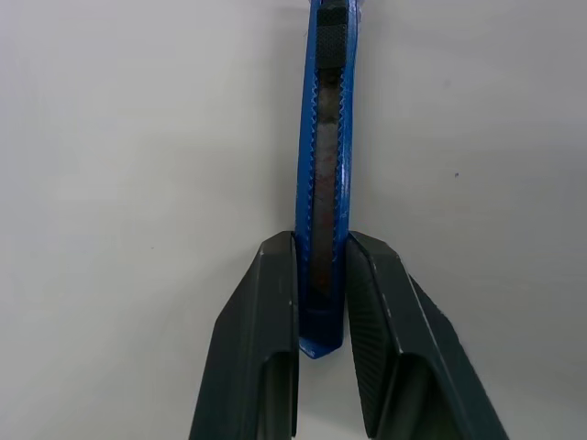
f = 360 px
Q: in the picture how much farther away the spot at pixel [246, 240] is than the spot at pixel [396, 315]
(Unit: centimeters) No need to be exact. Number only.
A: 4
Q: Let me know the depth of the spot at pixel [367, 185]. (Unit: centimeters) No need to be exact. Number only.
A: 10
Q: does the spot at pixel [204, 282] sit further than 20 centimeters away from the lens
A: No
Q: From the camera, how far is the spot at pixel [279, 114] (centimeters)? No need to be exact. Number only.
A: 11
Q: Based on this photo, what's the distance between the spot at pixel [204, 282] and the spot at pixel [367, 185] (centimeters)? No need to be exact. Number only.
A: 5
